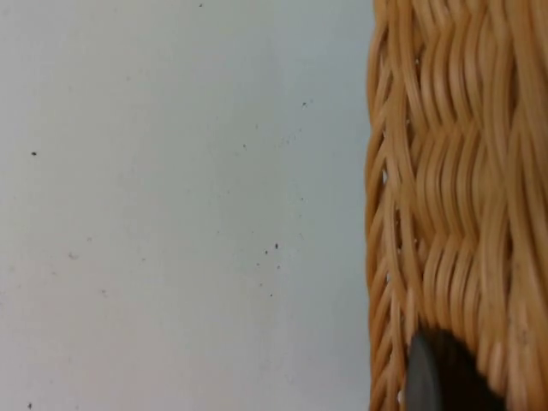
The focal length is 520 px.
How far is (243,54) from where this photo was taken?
0.243 metres

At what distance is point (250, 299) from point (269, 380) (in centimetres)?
4.2

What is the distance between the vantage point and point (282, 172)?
0.837 feet

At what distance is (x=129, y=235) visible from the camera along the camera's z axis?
0.234m

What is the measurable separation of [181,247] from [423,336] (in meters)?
0.155

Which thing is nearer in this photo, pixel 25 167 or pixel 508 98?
pixel 508 98

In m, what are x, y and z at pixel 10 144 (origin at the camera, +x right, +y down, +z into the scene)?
(-0.105, -0.028, 0.208)

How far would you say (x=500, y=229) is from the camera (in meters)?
0.097

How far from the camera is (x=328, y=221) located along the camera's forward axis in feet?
0.881

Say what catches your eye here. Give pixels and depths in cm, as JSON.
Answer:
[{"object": "basket", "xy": [453, 197], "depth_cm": 10.9}]

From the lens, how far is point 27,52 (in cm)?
21.0

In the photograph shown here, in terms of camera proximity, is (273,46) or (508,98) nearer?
(508,98)

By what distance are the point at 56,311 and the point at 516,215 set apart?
18.9 centimetres

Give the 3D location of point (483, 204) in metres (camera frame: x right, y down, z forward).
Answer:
(0.040, -0.002, 0.103)

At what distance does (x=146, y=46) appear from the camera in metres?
0.232

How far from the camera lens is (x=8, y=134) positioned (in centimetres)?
20.8

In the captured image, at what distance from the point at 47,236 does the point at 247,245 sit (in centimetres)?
8.7
